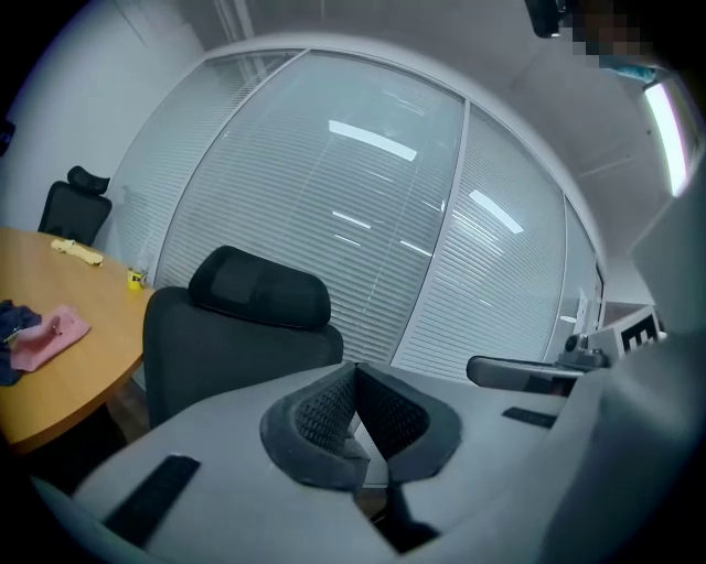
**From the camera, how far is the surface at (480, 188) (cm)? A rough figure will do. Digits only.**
61

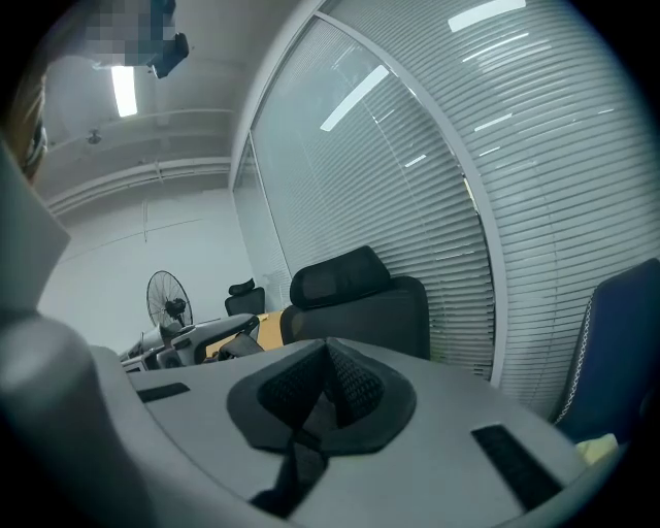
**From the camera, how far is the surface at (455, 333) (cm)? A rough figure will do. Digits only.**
41

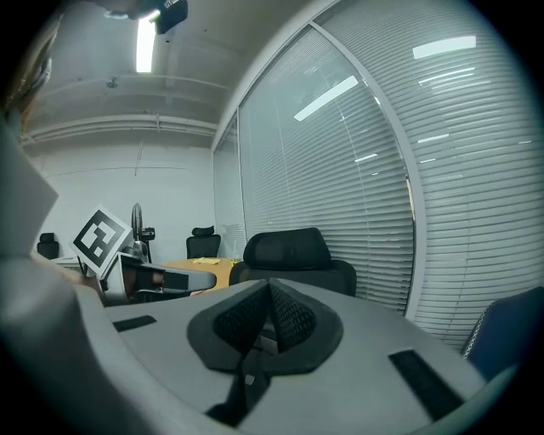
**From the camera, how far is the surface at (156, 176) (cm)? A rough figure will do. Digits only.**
160

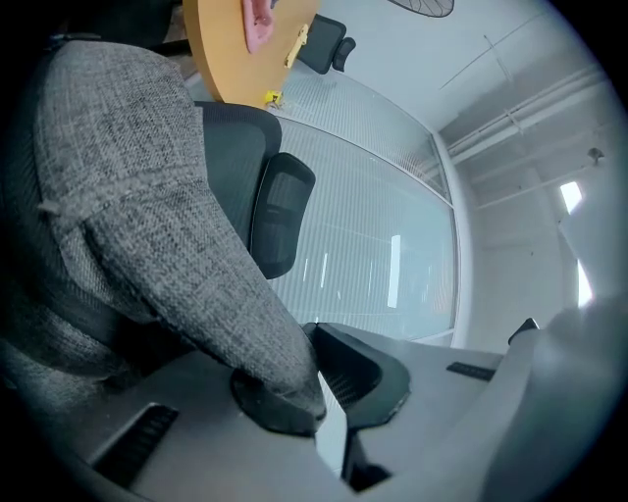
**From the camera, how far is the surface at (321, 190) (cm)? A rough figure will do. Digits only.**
64

